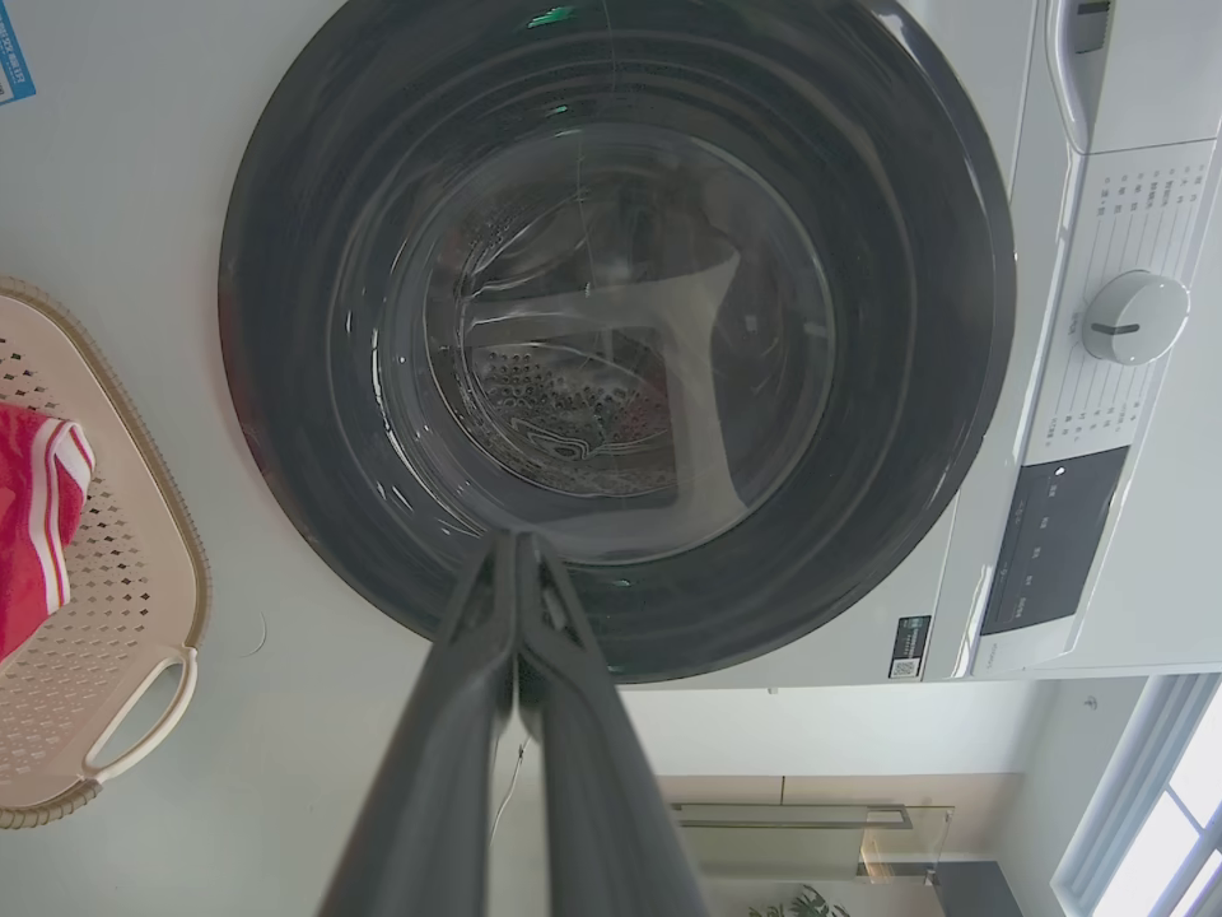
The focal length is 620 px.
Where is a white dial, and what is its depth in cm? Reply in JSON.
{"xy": [1143, 303], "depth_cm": 34.1}
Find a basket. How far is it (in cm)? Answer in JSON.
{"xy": [7, 766], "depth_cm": 37.1}
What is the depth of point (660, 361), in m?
0.425
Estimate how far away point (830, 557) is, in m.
0.401
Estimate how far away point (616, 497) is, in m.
0.465
